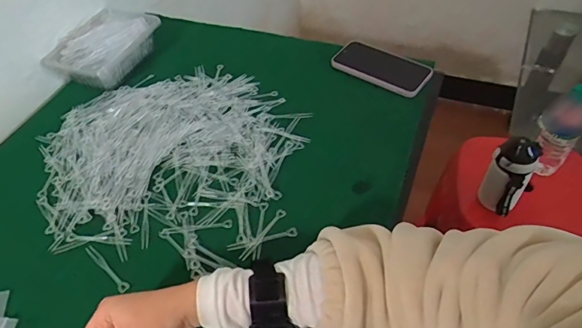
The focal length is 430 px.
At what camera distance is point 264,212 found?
54.9 cm

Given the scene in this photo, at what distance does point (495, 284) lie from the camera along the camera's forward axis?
0.305 meters

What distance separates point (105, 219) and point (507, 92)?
1508 millimetres

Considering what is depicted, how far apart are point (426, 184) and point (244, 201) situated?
106.3 cm

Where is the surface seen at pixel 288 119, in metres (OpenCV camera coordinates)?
(-0.004, -0.067, 0.650)

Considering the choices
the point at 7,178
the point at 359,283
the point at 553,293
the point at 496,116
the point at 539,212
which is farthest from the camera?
the point at 496,116

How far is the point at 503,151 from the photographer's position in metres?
0.790

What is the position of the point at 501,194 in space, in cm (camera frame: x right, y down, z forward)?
(40.3, 5.8, 81.7)

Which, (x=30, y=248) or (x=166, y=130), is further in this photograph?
(x=166, y=130)

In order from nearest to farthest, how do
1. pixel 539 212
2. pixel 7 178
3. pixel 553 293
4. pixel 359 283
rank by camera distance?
pixel 553 293 < pixel 359 283 < pixel 7 178 < pixel 539 212

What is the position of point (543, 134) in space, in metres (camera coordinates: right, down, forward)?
(0.489, -0.058, 0.829)

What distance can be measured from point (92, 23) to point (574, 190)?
130.6 cm

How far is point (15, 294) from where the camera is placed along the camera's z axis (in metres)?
0.495

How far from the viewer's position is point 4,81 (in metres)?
0.671

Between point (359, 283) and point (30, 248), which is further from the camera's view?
point (30, 248)

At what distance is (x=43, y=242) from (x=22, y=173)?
0.143 m

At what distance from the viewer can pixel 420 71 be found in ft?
2.317

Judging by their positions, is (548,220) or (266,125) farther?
(548,220)

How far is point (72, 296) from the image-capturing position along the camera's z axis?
0.492 m

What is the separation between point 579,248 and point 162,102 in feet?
1.932

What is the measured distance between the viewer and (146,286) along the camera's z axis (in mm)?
495

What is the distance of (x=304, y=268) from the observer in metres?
0.419

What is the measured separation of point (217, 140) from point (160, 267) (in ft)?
0.664
